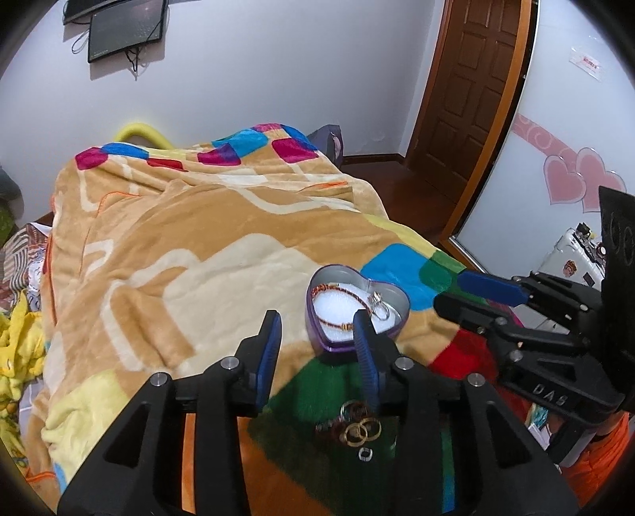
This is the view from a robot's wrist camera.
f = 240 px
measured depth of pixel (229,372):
73 millimeters
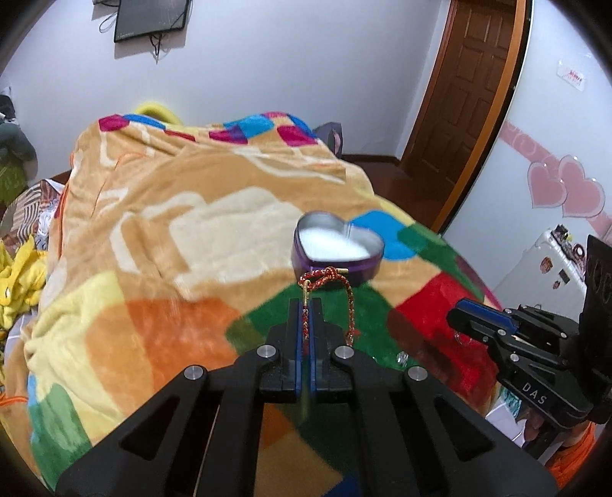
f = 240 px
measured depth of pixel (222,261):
237 millimeters
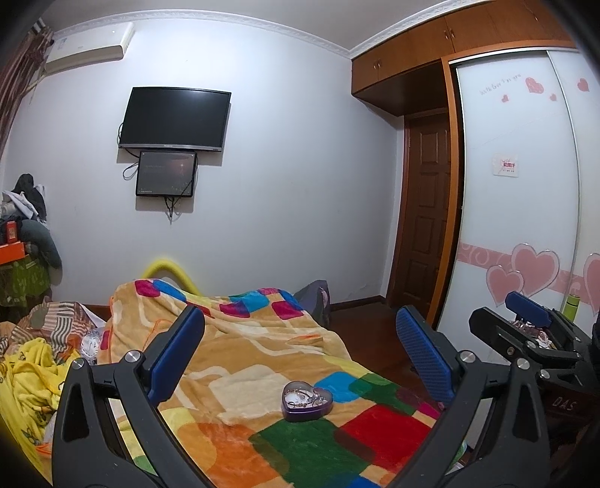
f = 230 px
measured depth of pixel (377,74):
1455 millimeters
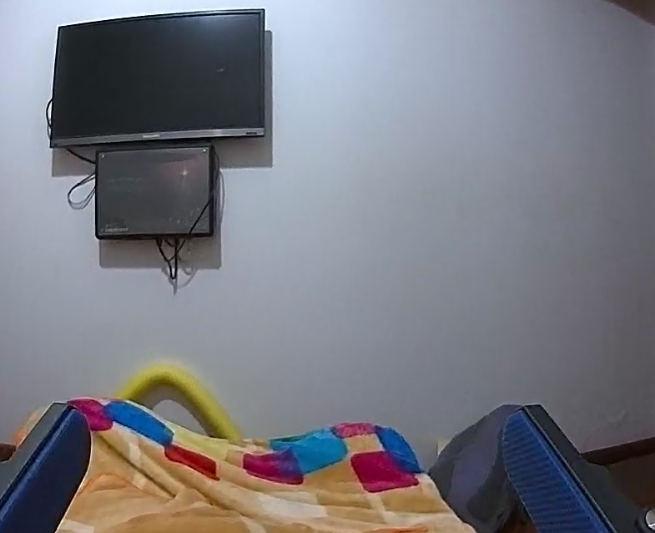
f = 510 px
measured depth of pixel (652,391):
1866 millimeters
